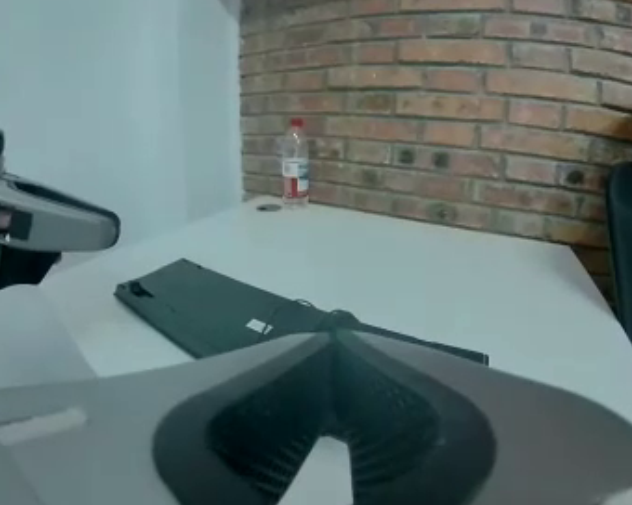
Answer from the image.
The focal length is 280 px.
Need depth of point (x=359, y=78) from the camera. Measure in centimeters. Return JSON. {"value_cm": 56.0}
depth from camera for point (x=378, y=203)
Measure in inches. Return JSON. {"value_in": 25.9}
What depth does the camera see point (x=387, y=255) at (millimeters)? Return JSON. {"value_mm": 482}
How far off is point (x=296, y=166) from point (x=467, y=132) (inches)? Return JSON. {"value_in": 15.3}
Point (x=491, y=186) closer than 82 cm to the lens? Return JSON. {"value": true}
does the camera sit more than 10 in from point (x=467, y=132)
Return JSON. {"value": true}
